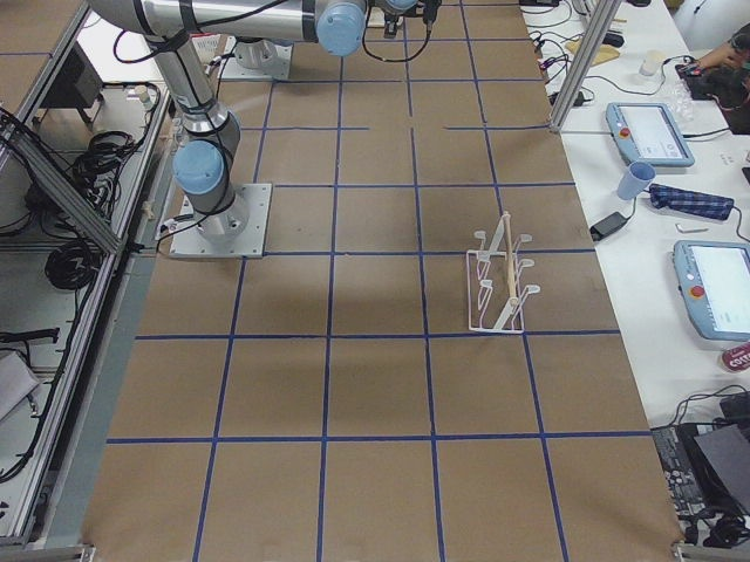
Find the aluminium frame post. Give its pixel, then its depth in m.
(599, 26), 1.106 m
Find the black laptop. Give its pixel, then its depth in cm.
(706, 466), 90.3 cm
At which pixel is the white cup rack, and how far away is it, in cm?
(497, 295), 110.7 cm
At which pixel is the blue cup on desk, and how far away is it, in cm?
(640, 173), 131.2 cm
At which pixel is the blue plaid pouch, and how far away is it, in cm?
(682, 201), 131.0 cm
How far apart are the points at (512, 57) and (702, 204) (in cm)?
81.6
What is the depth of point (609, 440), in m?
0.94
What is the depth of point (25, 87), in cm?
148.6
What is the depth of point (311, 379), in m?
1.01
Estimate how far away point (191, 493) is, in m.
0.89
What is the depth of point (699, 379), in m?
1.08
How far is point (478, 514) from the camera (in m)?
0.87
